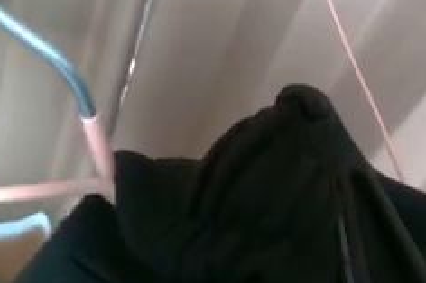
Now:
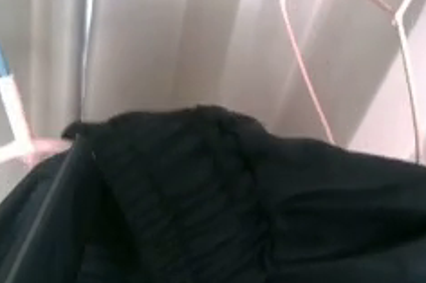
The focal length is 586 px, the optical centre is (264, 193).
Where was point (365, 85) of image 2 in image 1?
[420, 83]
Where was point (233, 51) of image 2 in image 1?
[298, 26]
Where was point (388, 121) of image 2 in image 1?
out of view
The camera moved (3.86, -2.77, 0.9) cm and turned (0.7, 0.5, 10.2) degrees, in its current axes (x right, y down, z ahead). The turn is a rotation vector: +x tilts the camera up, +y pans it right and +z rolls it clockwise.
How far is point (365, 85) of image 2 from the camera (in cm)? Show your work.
In image 1: (420, 83)
Lens distortion: small
Corrected for the turn = (420, 83) rotated by (-0.7, -0.5, -10.2) degrees = (393, 65)
Disparity in x = 393 - 365 = 28 px
Pixels from centre = 393 - 264 = 129 px
Depth = (focal length × move right - pixels from centre × move ahead) / disparity = (586 × 3.86 - 129 × 0.9) / 28 = (2261.96 - 116.1) / 28 = 2145.86 / 28 = 76.6 cm
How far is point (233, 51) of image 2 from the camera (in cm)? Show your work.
In image 1: (298, 26)
Lens distortion: small
Corrected for the turn = (298, 26) rotated by (-0.7, -0.5, -10.2) degrees = (263, 31)
Disparity in x = 263 - 233 = 30 px
Pixels from centre = 263 - 264 = -1 px
Depth = (focal length × move right - pixels from centre × move ahead) / disparity = (586 × 3.86 - (-1) × 0.9) / 30 = (2261.96 - (-0.9)) / 30 = 2262.86 / 30 = 75.4 cm
